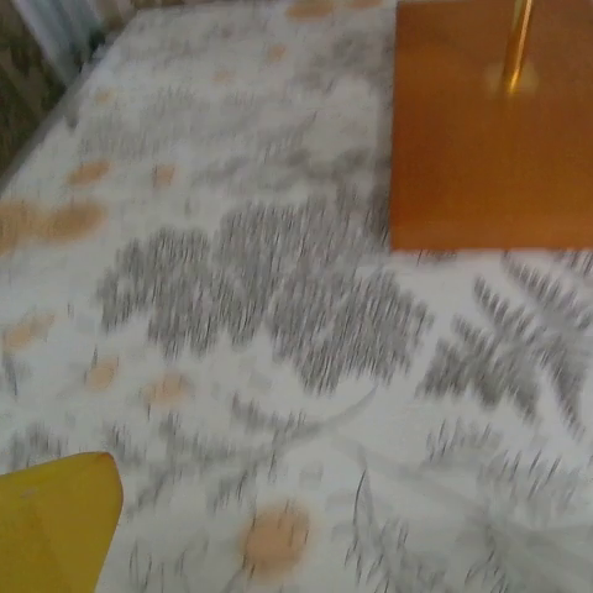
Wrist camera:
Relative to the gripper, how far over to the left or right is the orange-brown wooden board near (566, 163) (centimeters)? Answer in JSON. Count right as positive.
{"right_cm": 9}
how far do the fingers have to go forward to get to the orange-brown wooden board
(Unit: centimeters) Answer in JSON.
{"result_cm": 14}
